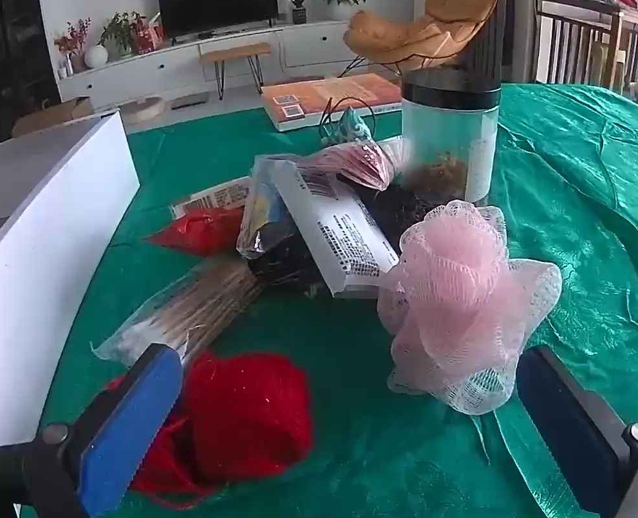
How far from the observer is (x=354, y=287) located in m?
0.216

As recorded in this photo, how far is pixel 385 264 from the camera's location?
0.829ft

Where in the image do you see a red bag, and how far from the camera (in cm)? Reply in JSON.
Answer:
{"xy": [200, 232], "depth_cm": 27.2}

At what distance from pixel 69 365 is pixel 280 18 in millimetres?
2912

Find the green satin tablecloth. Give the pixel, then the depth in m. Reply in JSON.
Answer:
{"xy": [631, 203], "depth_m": 0.327}

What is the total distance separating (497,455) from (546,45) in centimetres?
264.6

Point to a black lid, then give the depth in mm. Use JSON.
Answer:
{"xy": [452, 92], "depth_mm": 262}

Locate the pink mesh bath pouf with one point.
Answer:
[461, 306]

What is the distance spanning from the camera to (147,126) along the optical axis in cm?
226.5

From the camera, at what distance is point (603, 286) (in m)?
0.250

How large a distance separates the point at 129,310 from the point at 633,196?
1.676 ft

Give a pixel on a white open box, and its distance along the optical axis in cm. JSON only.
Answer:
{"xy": [20, 242], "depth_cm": 21.9}

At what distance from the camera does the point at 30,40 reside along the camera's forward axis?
82.49 inches

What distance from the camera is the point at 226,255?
0.305 metres

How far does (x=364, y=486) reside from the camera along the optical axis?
0.174 metres

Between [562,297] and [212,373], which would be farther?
[562,297]

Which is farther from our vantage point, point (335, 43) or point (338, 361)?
point (335, 43)

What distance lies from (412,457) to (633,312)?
19.7 cm

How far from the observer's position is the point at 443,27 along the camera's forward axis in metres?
1.959

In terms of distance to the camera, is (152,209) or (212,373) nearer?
(212,373)

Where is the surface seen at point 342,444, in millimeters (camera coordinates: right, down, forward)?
(11, 99, 195)

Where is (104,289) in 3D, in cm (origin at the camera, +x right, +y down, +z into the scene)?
(-18.5, 2.9, 30.7)
